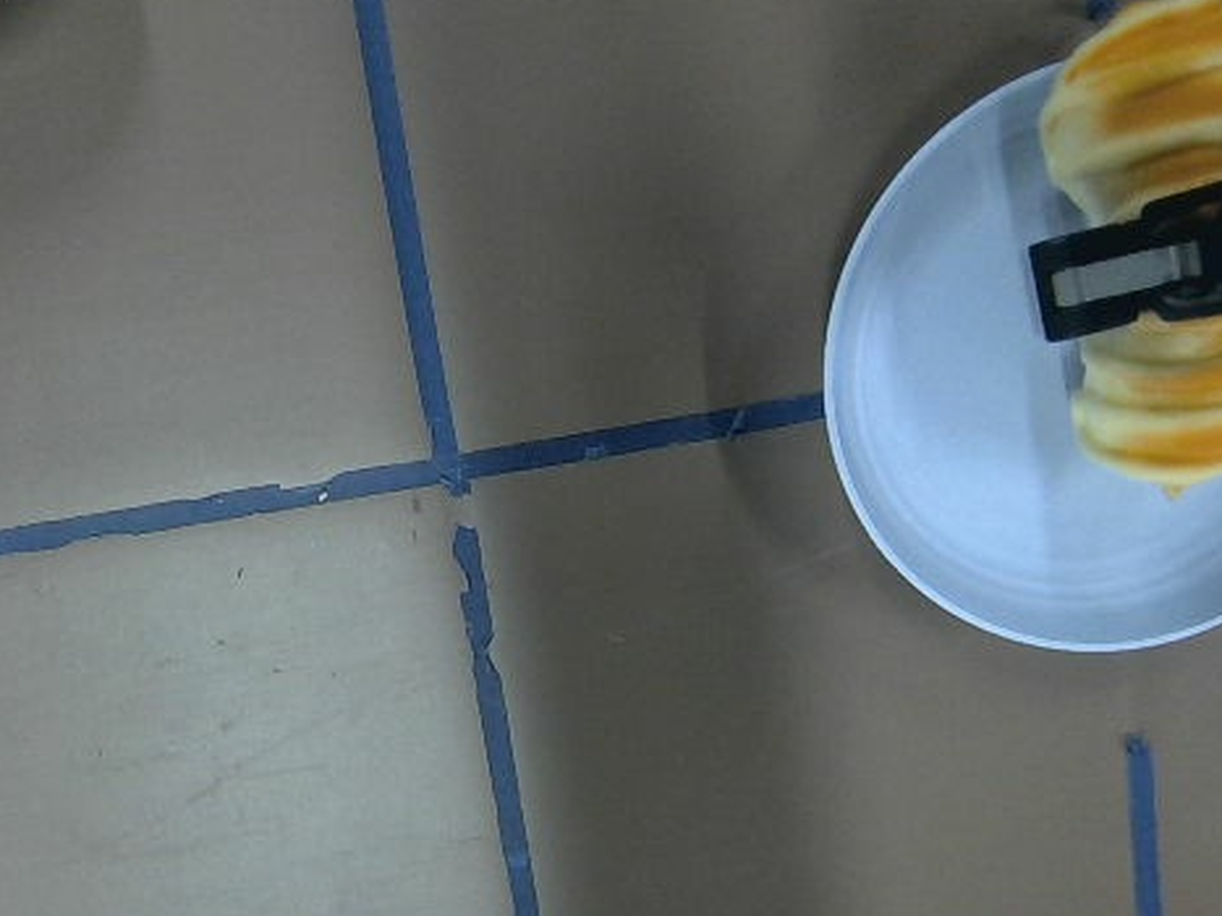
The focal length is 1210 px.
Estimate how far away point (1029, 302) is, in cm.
42.4
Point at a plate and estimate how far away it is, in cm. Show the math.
Pixel: (1045, 548)
Endpoints: (894, 181), (1154, 644)
Span in pixels = √((1154 − 894)² + (644 − 181)²) = 531 px
Physical span ≈ 18.8 cm
Depth = focal length × physical span / span in pixels = 1210 × 18.8 / 531 = 42.8 cm
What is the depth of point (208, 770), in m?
0.470
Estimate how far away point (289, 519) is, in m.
0.449
